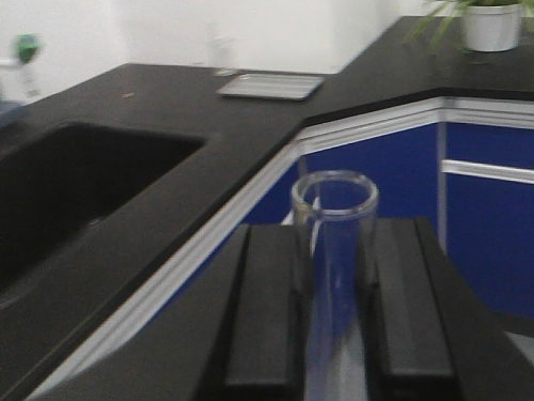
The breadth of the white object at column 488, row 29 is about 149 millimetres.
